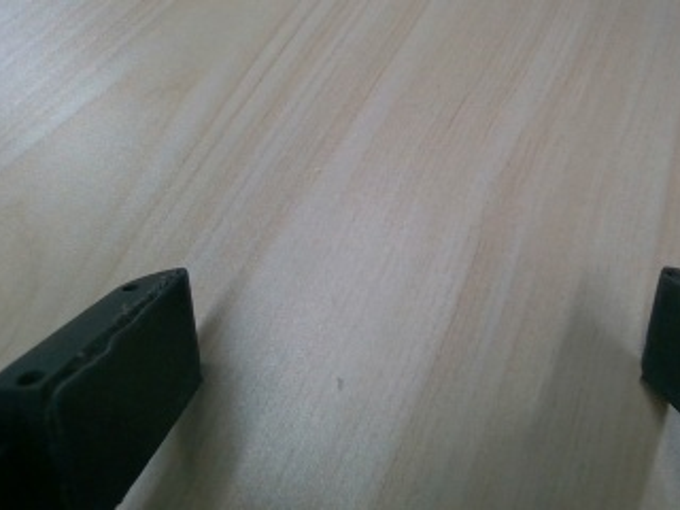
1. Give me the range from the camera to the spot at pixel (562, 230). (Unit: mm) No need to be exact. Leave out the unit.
108
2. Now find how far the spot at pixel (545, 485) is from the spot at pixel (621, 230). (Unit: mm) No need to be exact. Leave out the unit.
62
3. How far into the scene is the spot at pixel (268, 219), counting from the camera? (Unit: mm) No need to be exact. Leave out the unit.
114
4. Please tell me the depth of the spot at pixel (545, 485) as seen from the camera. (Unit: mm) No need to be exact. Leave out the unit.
85
